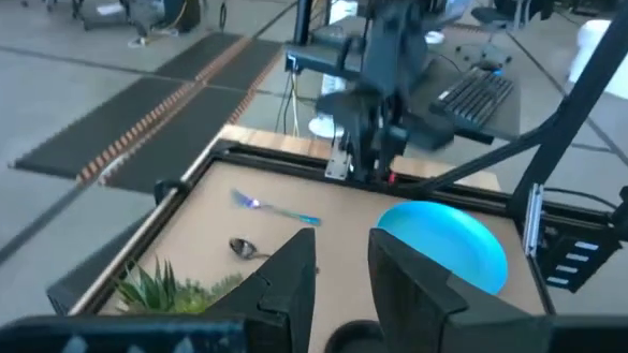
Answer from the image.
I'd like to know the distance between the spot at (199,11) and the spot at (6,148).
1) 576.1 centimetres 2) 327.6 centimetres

2) 327.6 centimetres

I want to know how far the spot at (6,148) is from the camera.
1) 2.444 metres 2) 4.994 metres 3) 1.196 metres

1) 2.444 metres

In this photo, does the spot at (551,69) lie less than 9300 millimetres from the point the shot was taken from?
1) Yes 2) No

1) Yes

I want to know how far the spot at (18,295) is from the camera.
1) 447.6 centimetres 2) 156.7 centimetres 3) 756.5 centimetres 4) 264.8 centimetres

2) 156.7 centimetres

